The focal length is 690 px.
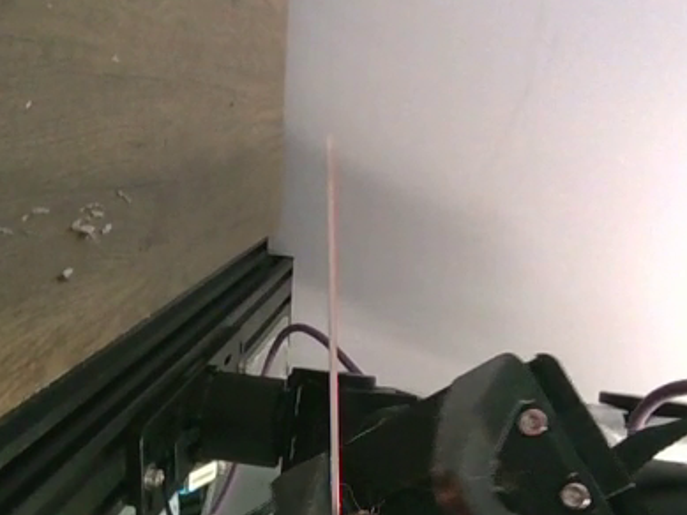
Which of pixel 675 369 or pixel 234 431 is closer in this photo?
pixel 234 431

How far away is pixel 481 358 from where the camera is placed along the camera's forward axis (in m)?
0.77

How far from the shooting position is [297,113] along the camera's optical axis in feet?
2.42

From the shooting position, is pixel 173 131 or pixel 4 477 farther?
pixel 173 131

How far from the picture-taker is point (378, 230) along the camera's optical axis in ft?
2.47

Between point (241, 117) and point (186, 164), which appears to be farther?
point (241, 117)

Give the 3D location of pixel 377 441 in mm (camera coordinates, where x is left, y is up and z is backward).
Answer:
(-10, -55, -204)

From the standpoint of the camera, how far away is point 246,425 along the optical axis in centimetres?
44.9

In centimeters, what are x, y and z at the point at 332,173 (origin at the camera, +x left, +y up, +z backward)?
(1.2, 8.8, -74.7)

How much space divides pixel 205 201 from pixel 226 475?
23.1cm

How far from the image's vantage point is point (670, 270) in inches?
28.18

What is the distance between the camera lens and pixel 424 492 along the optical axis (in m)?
0.20

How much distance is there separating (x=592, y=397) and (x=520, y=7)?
1.359 ft

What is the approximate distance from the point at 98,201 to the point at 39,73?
7.3 centimetres

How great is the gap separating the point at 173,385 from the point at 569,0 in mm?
518

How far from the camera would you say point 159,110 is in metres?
0.40

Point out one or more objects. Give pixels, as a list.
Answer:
- card (332,323)

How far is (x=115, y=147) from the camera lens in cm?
35.1
